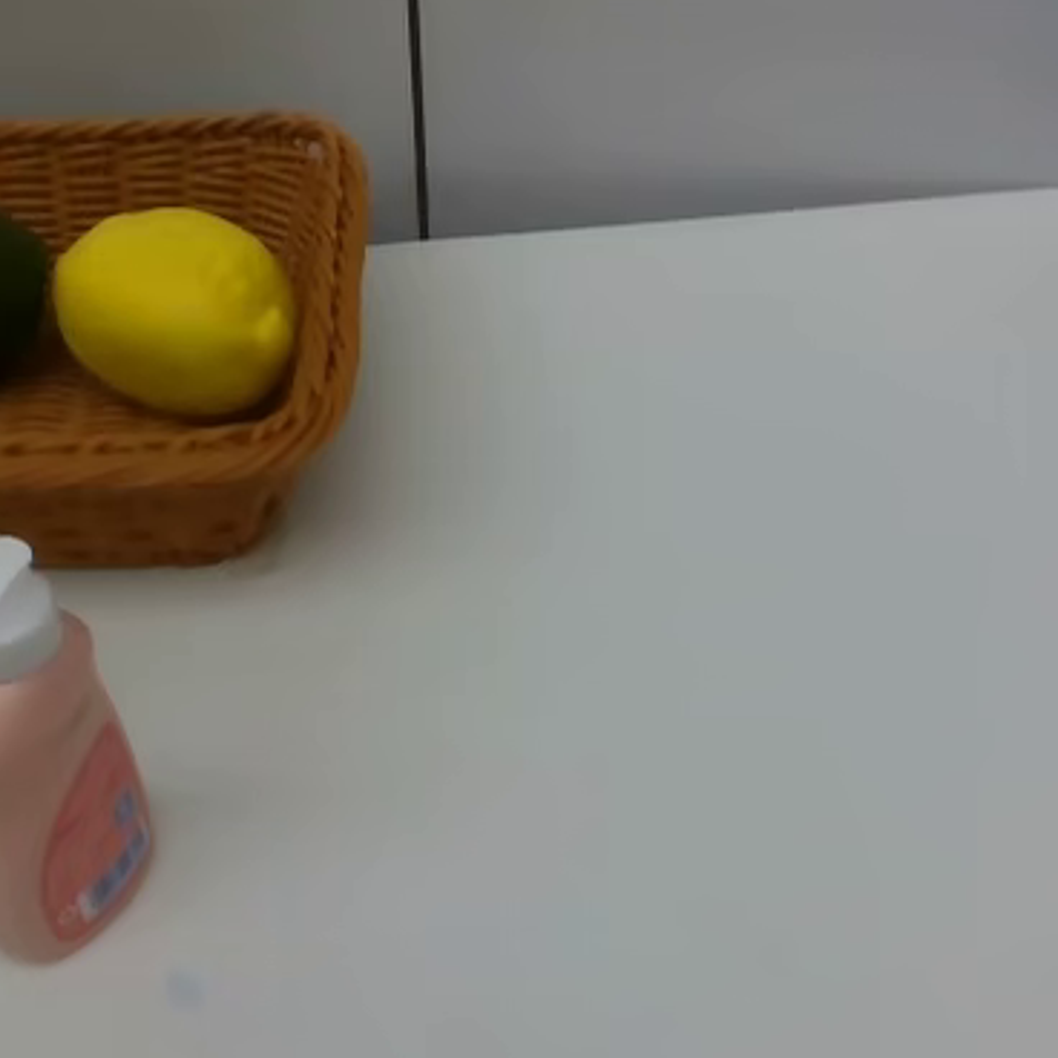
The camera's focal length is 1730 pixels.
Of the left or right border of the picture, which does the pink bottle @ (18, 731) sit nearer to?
left

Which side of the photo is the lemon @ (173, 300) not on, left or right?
right

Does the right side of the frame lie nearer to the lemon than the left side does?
no

